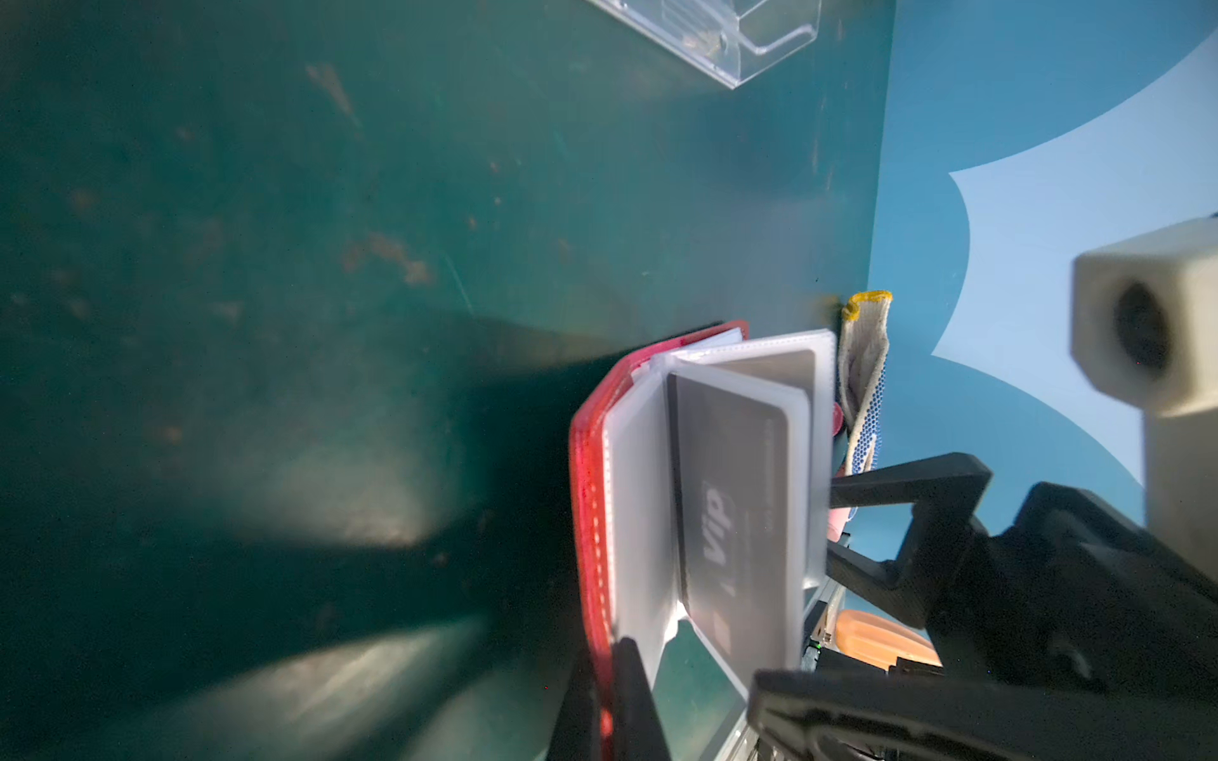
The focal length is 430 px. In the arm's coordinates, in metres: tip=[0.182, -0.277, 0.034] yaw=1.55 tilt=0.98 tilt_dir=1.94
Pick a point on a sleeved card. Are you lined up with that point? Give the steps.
Sleeved card: at (731, 520)
Where the gripper would land, going straight down: (533, 607)
Error right in the image ≈ 0.036 m
Error up in the image ≈ 0.019 m
Image right, in the arm's axes = (cos(yaw), sin(yaw)) = (cos(1.55), sin(1.55)) = (0.021, 1.000)
Image up, in the arm's axes = (-sin(yaw), cos(yaw)) = (-1.000, 0.021)
Move = error right · image right + error up · image up = 0.036 · (0.021, 1.000) + 0.019 · (-1.000, 0.021) = (-0.018, 0.036) m
Target = tip + move = (0.182, -0.277) + (-0.018, 0.036) = (0.164, -0.241) m
Length of the move = √((-0.018)² + 0.036²) = 0.040 m
Lined up (within 0.02 m)? 0.040 ≥ 0.02, so no
